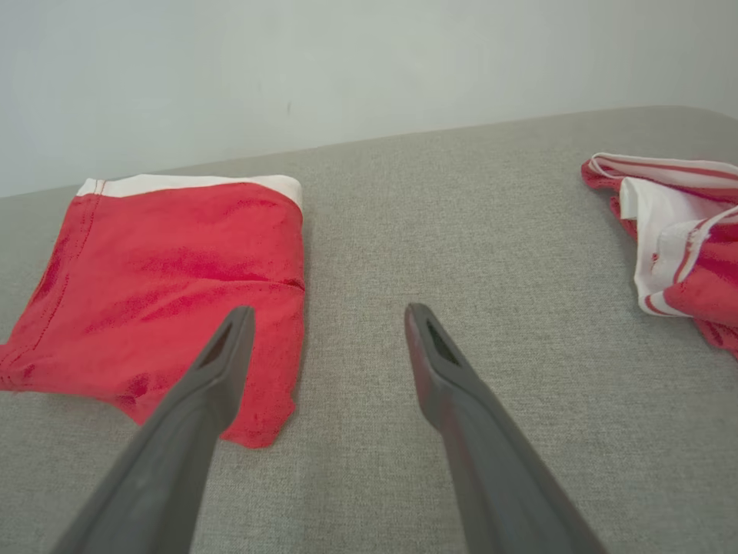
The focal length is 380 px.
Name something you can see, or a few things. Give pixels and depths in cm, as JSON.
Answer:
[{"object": "folded garment", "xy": [173, 270], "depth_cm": 22.4}]

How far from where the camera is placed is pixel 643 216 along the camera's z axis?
0.733 feet

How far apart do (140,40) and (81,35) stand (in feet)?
0.28

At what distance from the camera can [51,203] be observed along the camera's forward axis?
407mm

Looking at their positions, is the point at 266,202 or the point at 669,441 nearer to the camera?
the point at 669,441

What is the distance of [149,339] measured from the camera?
191 millimetres

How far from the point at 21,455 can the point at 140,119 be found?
21.41 inches

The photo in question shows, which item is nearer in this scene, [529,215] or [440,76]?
[529,215]

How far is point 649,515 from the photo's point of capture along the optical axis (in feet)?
0.48

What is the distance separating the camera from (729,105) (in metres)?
0.55

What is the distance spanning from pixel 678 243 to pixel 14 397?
1.268ft

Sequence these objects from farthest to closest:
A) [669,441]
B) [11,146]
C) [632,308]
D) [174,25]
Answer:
[11,146] → [174,25] → [632,308] → [669,441]

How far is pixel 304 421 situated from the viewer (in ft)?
0.61

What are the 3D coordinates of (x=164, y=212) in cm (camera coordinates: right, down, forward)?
(-13.5, -4.3, 24.4)

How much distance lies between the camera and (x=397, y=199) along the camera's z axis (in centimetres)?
30.9

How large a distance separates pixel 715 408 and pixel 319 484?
18.5 cm

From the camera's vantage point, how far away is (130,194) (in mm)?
254

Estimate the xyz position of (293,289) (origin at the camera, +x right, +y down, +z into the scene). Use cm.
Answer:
(-4.5, 0.7, 21.9)
